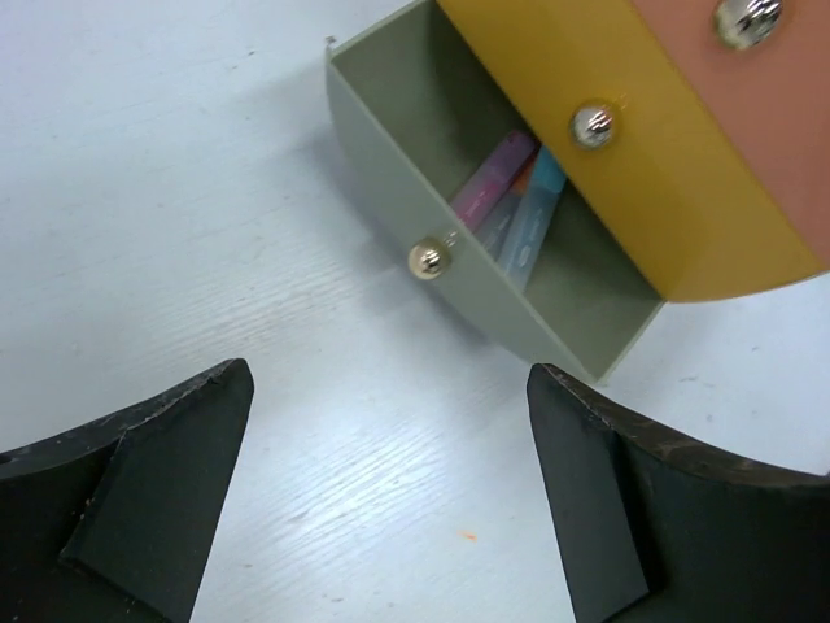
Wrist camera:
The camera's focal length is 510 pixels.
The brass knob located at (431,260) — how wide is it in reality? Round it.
2 cm

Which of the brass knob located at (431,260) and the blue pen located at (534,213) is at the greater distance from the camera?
the blue pen

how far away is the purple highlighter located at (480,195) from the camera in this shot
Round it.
32 cm

